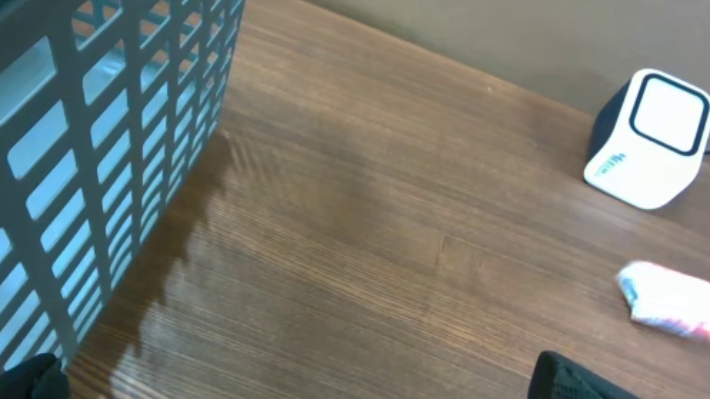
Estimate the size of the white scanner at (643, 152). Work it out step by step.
Real span ≈ 14.0 cm
Edges: (622, 198), (677, 79)
Span in the image = √((677 − 622)² + (198 − 79)²) = 131 px
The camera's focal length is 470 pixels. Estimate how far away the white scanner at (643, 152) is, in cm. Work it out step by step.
Depth = focal length × real span ÷ span in the image = 470 × 14.0 ÷ 131 = 50.2 cm
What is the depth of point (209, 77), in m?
0.294
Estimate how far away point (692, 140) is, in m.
0.467
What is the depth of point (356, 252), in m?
0.395
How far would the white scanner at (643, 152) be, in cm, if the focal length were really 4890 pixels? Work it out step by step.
Depth = focal length × real span ÷ span in the image = 4890 × 14.0 ÷ 131 = 522.6 cm
